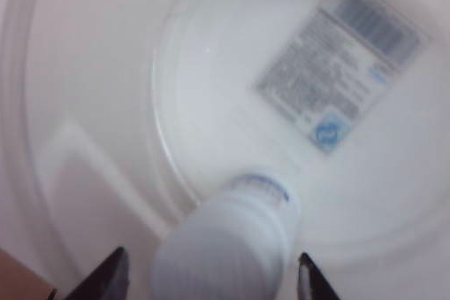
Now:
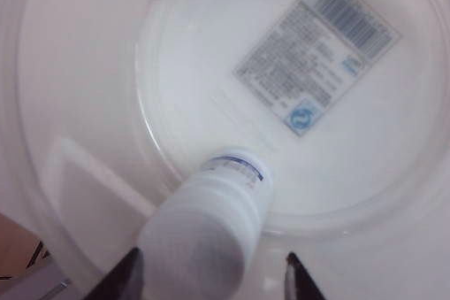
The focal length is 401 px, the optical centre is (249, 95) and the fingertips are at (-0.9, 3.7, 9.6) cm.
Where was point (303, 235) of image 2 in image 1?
[335, 264]
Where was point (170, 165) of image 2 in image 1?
[187, 186]
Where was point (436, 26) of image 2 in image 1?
out of view
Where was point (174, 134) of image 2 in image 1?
[192, 154]
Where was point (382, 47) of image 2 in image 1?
[411, 51]
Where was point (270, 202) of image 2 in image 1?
[298, 227]
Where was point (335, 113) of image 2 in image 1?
[364, 127]
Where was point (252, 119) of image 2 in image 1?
[274, 136]
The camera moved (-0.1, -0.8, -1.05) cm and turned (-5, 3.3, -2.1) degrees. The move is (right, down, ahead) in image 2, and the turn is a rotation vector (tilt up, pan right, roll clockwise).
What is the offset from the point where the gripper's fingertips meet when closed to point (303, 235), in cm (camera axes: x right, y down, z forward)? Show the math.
Match in image 1: (335, 264)
Lens distortion: small
Corrected for the turn = (335, 264) rotated by (5, -3.3, 2.1) degrees = (303, 225)
Disparity in y = 225 − 235 = -10 px
Pixels from centre = 225 − 95 = 130 px
Depth = (focal length × move down − pixels from centre × move ahead) / disparity = (401 × (-0.8) − 130 × (-1.05)) / (-10) = (-320.8 − (-136.5)) / (-10) = -184.3 / (-10) = 18.4 cm
Right of the camera = (x − centre x) × depth / focal length = (303 − 249) × 18.4 / 401 = 2.5 cm
Down from the camera = (y − centre y) × depth / focal length = (235 − 95) × 18.4 / 401 = 6.4 cm
Offset = (right, down, depth) − fingertips = (2.5, 6.4, 18.4) − (-0.9, 3.7, 9.6) = (3.4, 2.7, 8.8) cm
Would the fingertips close on that exact spot? no
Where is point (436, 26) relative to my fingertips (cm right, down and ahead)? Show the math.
Match in image 1: out of view, so can't triangulate
Estimated depth ≈ 16.2 cm
Right of the camera = (x − centre x) × depth / focal length = (436 − 249) × 16.2 / 401 = 7.6 cm
Down from the camera = (y − centre y) × depth / focal length = (26 − 95) × 16.2 / 401 = -2.8 cm
Offset = (right, down, depth) − fingertips = (7.6, -2.8, 16.2) − (-0.9, 3.7, 9.6) = (8.5, -6.5, 6.6) cm
Would the fingertips close on that exact spot? no
